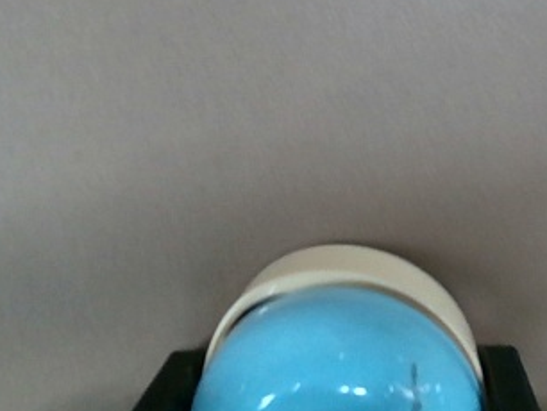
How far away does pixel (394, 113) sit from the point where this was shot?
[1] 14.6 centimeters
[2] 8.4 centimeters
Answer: 1
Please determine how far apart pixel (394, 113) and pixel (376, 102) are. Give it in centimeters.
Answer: 0.4 centimeters.
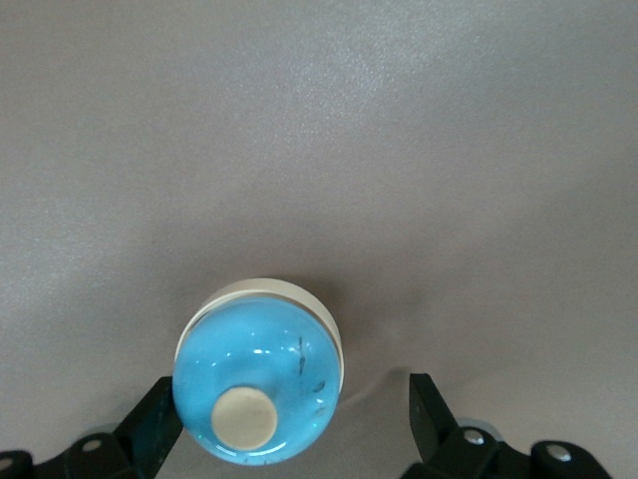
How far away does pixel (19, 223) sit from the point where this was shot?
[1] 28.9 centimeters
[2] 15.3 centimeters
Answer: 2
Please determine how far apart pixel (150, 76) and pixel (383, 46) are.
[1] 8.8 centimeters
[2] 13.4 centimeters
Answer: 1
